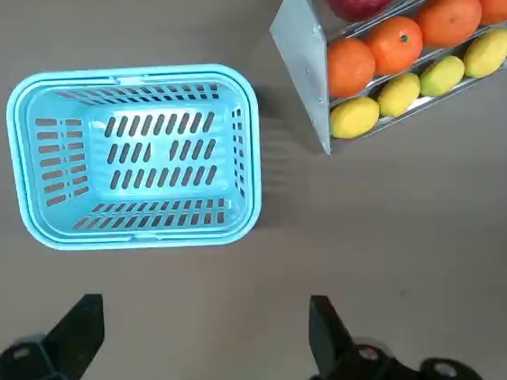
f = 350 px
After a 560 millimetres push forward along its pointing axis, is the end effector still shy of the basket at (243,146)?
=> No
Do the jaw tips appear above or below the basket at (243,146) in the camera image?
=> Below
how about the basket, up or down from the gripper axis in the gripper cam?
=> Up
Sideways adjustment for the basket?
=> 25 millimetres to the right
